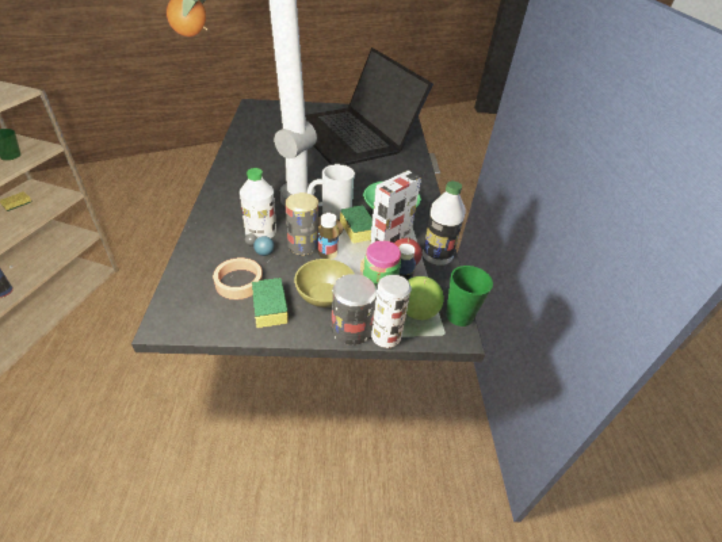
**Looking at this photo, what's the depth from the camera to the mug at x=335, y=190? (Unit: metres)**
approximately 0.995 meters

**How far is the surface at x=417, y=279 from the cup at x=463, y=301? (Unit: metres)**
approximately 0.090 meters

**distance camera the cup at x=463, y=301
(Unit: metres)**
approximately 0.778 meters

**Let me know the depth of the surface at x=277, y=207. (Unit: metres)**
approximately 1.068 meters

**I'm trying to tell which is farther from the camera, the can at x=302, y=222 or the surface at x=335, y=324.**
the can at x=302, y=222

